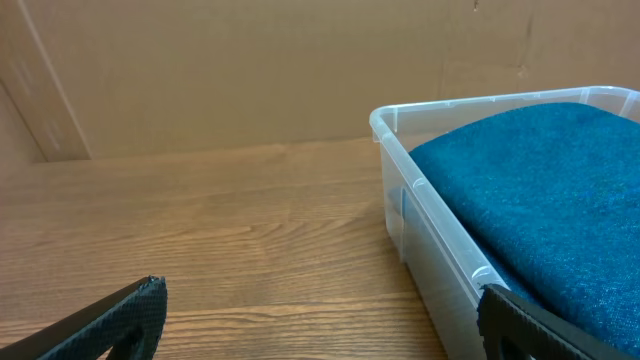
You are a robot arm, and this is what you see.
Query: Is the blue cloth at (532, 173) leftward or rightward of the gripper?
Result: Right
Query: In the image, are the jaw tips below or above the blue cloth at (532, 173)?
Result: Below
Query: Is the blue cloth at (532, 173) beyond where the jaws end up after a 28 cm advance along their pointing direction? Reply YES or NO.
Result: NO
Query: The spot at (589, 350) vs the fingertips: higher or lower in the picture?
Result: Lower
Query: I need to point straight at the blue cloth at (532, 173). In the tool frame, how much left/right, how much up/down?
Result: Right: 15.0 cm, then down: 2.4 cm
